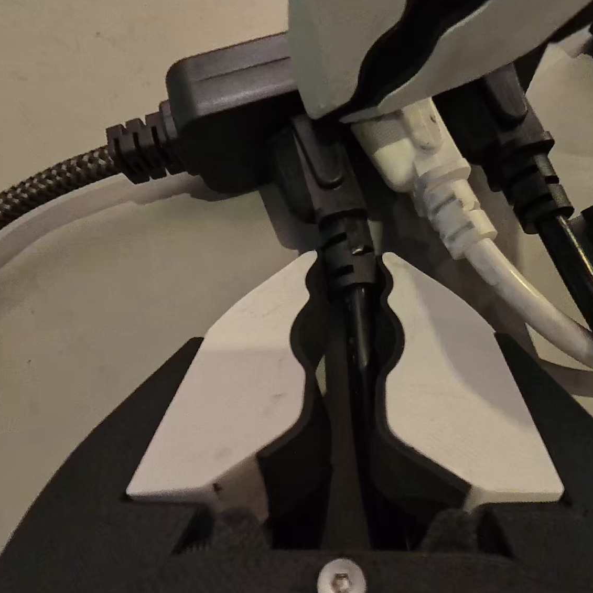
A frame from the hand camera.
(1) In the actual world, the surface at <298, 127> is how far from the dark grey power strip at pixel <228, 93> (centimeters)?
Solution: 2.1
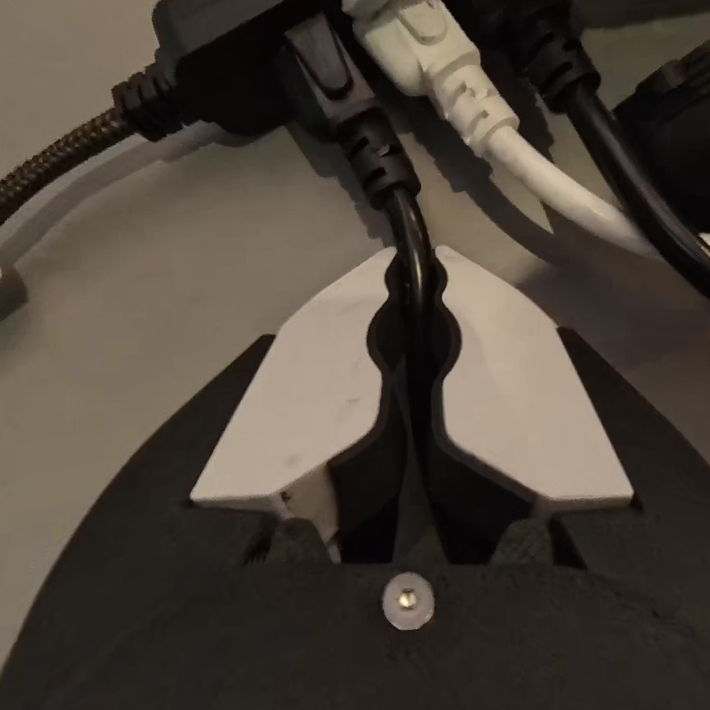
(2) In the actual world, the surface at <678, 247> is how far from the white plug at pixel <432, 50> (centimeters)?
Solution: 7.9
